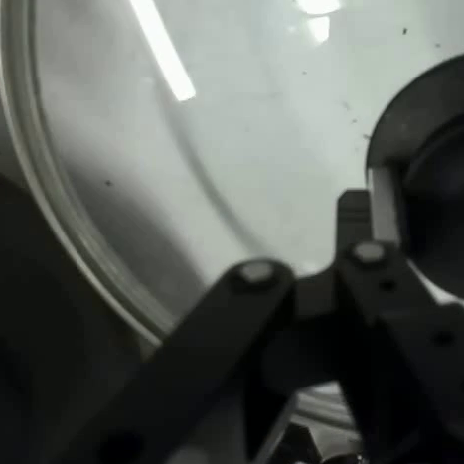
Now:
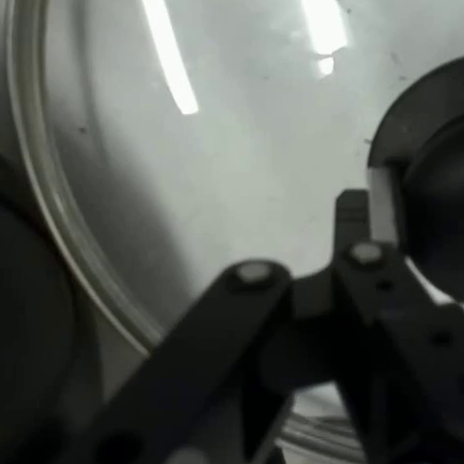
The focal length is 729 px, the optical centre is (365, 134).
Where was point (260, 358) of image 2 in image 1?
on the gripper
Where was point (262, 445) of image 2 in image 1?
on the gripper
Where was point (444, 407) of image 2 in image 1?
on the gripper
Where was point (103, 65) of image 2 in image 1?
[117, 129]
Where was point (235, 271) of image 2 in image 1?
on the gripper
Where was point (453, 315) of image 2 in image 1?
on the gripper
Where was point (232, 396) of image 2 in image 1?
on the gripper
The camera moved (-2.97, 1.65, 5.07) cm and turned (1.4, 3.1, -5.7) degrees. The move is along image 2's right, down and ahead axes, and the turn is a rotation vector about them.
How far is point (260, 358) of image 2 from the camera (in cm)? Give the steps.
Same point in image 1: it moves with the camera, so can't triangulate
Depth by eye ≈ 10.6 cm
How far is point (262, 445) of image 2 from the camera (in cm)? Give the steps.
Same point in image 1: it moves with the camera, so can't triangulate
Depth by eye ≈ 11.3 cm
